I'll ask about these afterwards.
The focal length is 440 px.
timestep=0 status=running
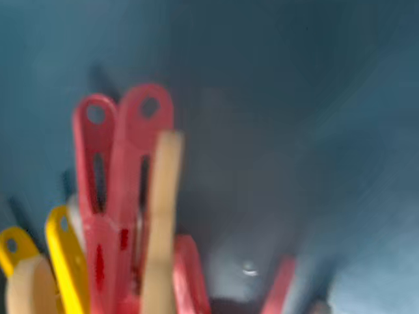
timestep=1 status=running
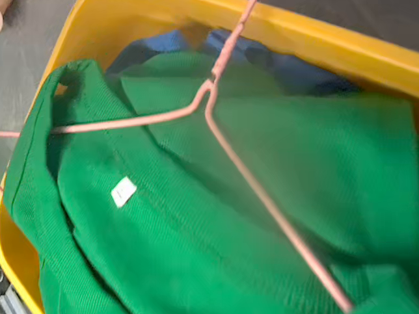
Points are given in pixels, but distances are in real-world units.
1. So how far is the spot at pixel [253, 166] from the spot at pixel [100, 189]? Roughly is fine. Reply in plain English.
Around 3 in.
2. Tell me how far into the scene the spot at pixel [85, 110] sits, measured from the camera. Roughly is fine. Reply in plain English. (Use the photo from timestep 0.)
It's about 5 in away.
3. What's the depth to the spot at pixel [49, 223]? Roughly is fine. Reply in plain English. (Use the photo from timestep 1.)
I'd say 10 in.
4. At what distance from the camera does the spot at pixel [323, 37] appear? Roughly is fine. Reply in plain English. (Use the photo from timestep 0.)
It's roughly 4 in from the lens.
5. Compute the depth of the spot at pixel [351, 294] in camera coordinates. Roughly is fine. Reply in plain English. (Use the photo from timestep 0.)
It's about 5 in away.
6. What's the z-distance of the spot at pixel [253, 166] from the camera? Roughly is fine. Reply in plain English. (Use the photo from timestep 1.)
Looks like 9 in.
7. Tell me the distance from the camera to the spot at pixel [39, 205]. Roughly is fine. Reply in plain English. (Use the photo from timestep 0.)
About 5 in from the camera.
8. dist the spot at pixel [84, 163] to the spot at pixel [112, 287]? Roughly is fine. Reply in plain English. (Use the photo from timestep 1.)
Straight line: 3 in.
